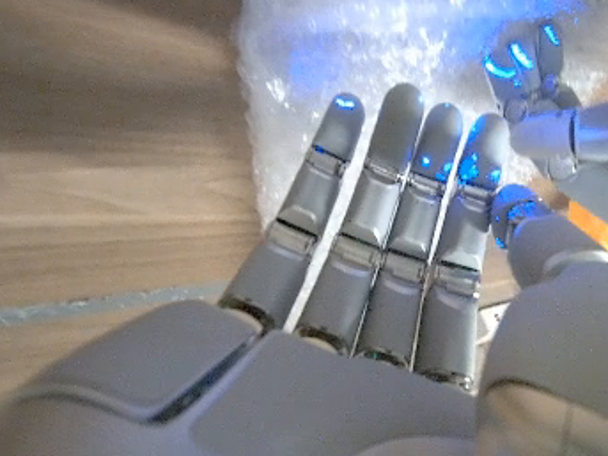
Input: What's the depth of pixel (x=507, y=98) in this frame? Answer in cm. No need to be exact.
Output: Roughly 17cm from the viewpoint.
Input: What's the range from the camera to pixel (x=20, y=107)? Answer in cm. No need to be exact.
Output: 16cm from the camera.
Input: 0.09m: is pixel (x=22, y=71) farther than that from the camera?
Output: yes
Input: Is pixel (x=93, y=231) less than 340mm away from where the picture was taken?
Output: yes
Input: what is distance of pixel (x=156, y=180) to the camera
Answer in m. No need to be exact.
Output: Close to 0.20m.
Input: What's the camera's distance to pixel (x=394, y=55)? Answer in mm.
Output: 179mm, roughly.
